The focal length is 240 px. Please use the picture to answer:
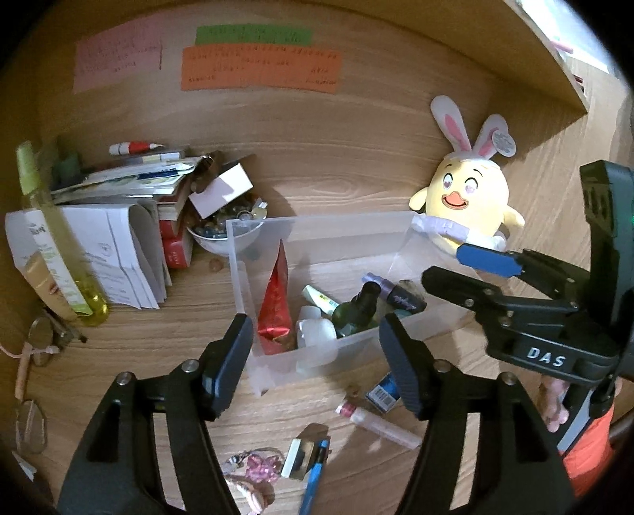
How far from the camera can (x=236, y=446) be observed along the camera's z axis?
0.482 feet

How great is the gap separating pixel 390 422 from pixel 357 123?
37.6 cm

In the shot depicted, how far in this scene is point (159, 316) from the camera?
0.749ft

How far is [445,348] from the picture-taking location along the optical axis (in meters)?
0.247

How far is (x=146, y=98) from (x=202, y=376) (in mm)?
335

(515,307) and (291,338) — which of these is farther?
(291,338)

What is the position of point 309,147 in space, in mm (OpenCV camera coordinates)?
(-11, -157, 332)

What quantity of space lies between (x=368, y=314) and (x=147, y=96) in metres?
0.362

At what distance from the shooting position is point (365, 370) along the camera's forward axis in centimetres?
22.1

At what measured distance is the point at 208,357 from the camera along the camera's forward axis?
7.8 cm

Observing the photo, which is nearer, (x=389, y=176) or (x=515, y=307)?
(x=515, y=307)

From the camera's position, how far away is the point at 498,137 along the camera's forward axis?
0.994 ft

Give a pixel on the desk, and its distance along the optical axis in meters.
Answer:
[178, 337], 0.215 meters

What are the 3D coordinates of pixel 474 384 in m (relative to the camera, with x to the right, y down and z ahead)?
(0.053, 0.043, 0.060)

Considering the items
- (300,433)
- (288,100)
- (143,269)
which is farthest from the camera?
(288,100)

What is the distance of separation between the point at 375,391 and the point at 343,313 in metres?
0.086

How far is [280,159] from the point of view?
330 mm

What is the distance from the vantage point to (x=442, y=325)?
0.799 feet
